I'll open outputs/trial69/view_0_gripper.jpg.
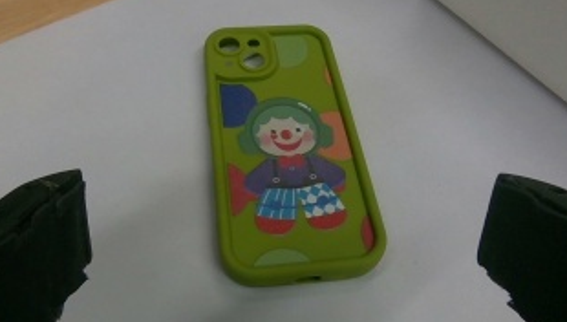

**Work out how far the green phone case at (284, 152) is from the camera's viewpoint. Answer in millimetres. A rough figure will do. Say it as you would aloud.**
two hundred millimetres

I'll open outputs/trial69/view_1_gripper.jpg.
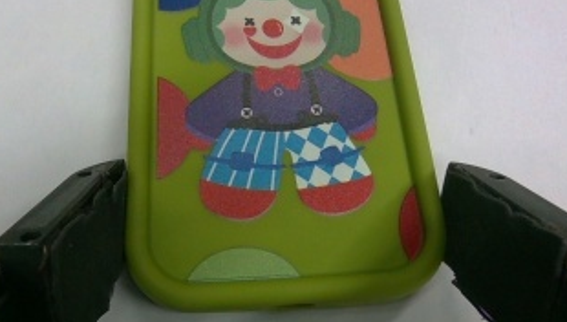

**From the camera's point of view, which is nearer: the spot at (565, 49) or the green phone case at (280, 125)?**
the green phone case at (280, 125)

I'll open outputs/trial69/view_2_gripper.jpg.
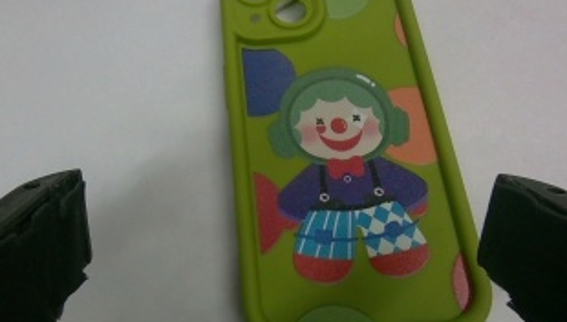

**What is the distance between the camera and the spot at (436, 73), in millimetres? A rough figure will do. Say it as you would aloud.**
one hundred sixty-four millimetres

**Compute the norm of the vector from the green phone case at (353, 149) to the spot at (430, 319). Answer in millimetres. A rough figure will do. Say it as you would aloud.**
fifty-eight millimetres

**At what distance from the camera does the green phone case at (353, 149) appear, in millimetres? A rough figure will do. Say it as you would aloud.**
one hundred forty millimetres

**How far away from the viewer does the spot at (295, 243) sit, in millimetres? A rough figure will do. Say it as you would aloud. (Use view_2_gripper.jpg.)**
one hundred twenty-seven millimetres

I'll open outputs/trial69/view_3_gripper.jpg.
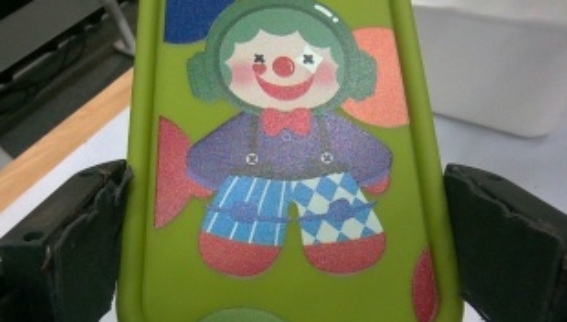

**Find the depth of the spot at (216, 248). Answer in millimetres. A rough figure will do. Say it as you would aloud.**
eighty-one millimetres

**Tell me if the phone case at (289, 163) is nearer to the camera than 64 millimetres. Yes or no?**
no

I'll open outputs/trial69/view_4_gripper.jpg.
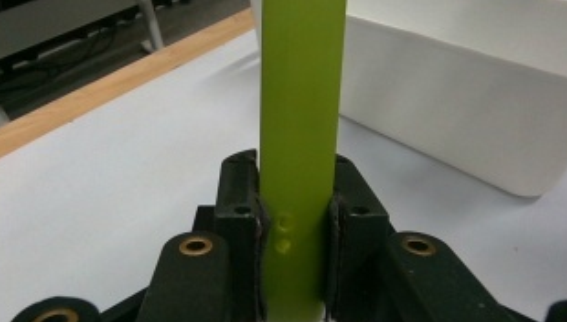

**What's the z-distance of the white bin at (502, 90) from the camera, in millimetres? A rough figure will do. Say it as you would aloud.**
two hundred thirty-nine millimetres

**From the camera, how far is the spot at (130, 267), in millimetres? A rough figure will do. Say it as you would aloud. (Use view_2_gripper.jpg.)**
one hundred thirty-three millimetres

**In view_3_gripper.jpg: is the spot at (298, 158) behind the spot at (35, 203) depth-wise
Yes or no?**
no

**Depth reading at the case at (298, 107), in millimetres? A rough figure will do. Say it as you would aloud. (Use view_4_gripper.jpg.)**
eighty-two millimetres

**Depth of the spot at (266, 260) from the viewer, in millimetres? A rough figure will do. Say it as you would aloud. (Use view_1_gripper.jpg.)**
eighty-five millimetres

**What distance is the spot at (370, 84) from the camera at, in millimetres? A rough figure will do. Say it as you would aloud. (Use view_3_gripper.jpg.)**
ninety-eight millimetres

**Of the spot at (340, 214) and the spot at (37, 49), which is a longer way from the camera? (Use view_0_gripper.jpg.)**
the spot at (37, 49)

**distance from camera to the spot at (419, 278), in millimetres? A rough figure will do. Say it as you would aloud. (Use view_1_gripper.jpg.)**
eighty-eight millimetres

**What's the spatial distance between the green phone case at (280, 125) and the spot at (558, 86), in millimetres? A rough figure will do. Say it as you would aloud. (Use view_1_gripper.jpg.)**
ninety-one millimetres

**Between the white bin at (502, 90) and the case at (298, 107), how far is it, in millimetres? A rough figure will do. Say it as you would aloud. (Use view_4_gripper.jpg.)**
two hundred millimetres

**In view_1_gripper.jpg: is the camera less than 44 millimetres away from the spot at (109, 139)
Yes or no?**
no

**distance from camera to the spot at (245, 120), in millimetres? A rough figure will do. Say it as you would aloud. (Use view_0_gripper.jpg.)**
two hundred seven millimetres

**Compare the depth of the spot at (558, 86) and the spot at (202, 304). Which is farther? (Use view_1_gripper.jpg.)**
the spot at (558, 86)

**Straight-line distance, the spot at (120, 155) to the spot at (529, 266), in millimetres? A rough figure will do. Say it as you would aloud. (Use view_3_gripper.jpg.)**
three hundred sixty-four millimetres

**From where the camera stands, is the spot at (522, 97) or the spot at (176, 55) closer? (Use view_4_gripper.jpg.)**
the spot at (522, 97)

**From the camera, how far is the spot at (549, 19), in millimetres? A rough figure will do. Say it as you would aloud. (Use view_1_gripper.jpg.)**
one hundred thirty-six millimetres

